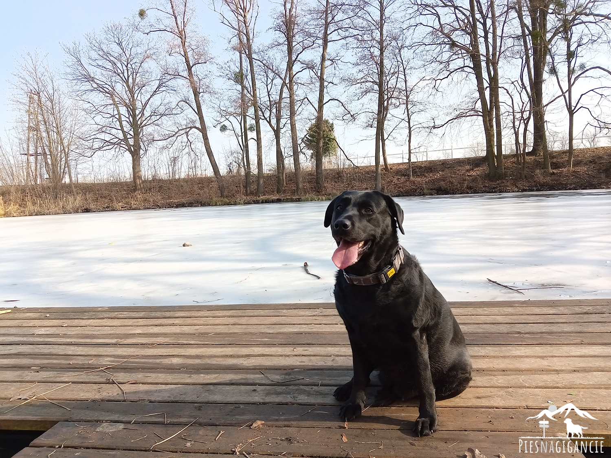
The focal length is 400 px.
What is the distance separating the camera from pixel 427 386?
163cm

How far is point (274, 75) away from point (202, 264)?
19.7 meters

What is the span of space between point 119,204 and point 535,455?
21781mm

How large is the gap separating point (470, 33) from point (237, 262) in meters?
18.0

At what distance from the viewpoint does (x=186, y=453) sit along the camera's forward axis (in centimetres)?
150

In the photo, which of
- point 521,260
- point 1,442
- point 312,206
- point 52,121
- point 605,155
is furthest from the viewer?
point 52,121

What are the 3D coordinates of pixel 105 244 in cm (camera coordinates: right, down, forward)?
(-366, 28, 729)

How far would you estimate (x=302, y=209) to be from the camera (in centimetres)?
1295

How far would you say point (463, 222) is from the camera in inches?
292

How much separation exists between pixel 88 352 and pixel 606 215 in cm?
817

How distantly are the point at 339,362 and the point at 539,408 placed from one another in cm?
97

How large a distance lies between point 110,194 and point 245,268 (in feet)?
77.3

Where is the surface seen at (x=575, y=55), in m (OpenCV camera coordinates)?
(11.99, -7.72, 17.66)

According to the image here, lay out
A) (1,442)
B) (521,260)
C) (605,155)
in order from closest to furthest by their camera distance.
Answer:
(1,442), (521,260), (605,155)

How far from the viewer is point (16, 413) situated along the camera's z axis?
183 centimetres

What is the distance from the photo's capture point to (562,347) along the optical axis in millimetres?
2254

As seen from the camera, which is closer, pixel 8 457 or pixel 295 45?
pixel 8 457

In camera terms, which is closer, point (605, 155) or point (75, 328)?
point (75, 328)

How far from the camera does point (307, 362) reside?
2.24 meters

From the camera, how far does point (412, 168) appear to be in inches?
894

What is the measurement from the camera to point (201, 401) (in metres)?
1.88

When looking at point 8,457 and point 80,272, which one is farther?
point 80,272

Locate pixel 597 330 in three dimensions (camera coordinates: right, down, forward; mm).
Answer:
(1796, 623, 2445)
